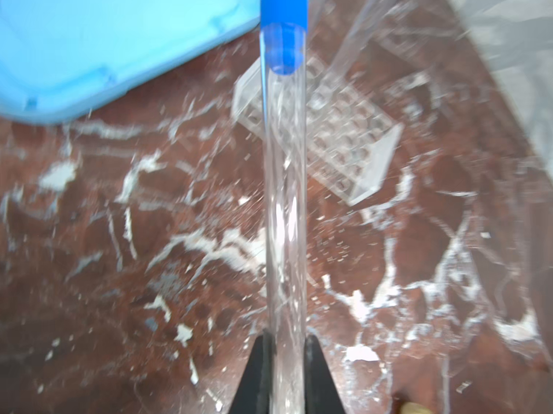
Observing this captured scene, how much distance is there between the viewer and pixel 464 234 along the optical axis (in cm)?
25.9

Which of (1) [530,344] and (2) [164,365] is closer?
(2) [164,365]

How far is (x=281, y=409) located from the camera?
0.244 feet

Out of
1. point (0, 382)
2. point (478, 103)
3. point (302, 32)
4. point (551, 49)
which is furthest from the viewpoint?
point (551, 49)

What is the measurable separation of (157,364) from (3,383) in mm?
71

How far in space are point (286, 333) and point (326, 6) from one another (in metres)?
0.351

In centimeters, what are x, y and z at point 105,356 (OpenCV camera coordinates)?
(-9.9, 8.1, 14.6)

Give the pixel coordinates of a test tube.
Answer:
(285, 204)

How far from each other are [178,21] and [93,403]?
0.267 m

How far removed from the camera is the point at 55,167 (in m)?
0.168

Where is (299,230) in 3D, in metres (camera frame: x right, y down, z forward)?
(0.008, 0.007, 0.082)

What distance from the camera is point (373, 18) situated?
1.060 ft

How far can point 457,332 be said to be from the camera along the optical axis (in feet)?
0.719

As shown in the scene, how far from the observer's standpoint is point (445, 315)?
0.221 metres

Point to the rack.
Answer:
(341, 144)

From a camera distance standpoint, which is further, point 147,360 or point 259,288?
point 259,288

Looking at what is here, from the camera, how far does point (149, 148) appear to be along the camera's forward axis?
0.189 metres

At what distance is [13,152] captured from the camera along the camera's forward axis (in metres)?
0.164

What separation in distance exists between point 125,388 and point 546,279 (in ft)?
1.409
